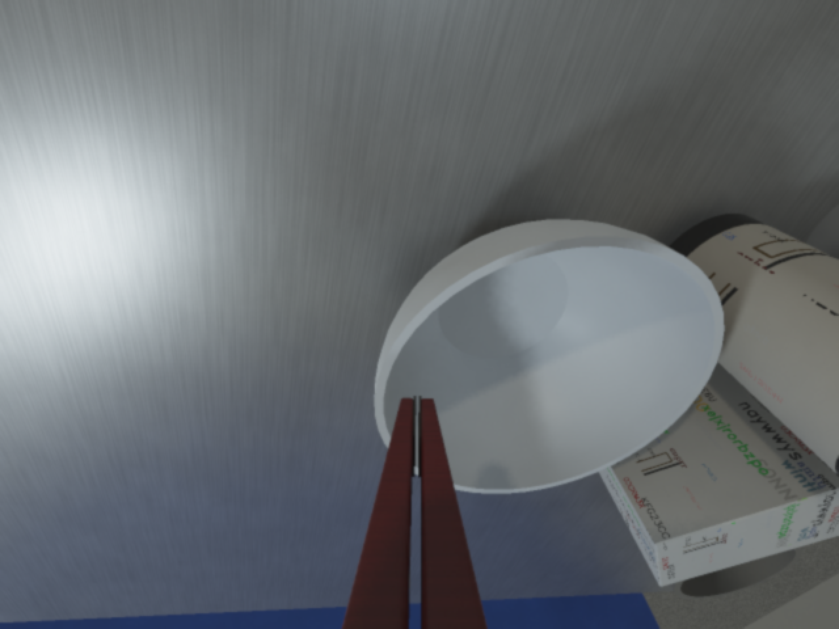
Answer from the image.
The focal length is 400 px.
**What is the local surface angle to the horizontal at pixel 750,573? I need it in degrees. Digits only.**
90

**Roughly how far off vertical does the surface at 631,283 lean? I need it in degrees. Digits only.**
31

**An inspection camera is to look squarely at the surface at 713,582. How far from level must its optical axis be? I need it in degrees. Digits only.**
0

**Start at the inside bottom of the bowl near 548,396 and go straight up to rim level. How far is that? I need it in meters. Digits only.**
0.069

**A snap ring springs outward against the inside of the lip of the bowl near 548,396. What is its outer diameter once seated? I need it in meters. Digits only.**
0.146

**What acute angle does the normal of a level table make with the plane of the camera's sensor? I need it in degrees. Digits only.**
54

